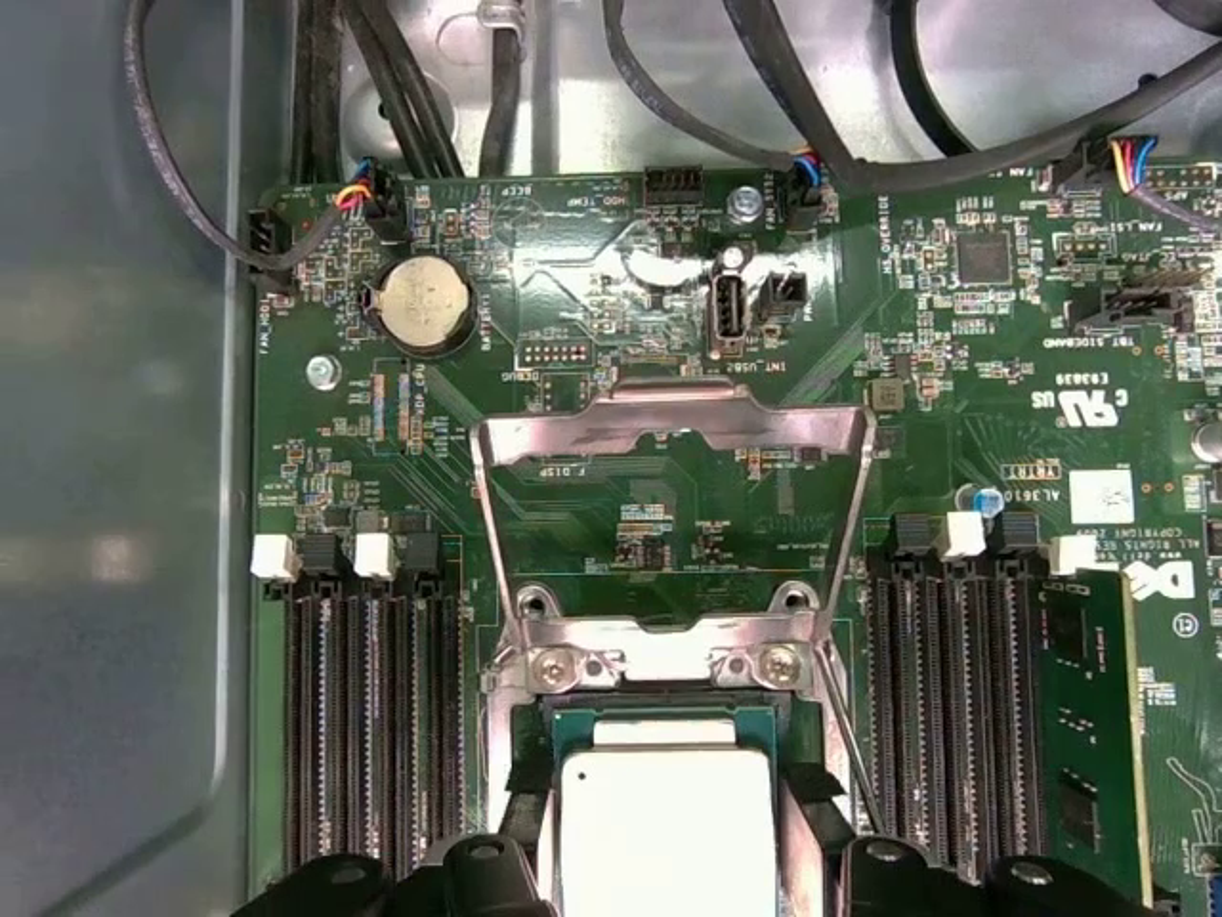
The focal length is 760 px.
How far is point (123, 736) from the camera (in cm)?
12.8
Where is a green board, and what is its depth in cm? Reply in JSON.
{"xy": [669, 533], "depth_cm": 16.3}
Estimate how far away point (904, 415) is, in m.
0.163
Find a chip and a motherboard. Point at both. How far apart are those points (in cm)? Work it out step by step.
Chip: pixel (982, 249), depth ≈ 16.5 cm
Motherboard: pixel (1020, 329), depth ≈ 16.4 cm
Difference across the image ≈ 1.9 cm
Depth difference = 16.5 − 16.4 = 0.1 cm
Total distance = √(difference across the image² + depth difference²) = √(1.9² + 0.1²) = 1.9 cm
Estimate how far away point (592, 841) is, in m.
0.145
